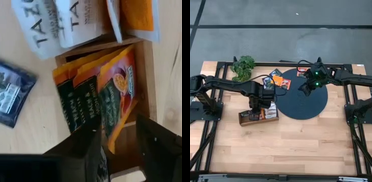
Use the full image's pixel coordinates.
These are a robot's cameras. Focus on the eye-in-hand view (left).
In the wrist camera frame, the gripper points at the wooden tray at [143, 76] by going up.
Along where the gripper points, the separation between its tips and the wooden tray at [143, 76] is 0.041 metres.
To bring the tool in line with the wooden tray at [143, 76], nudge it right.
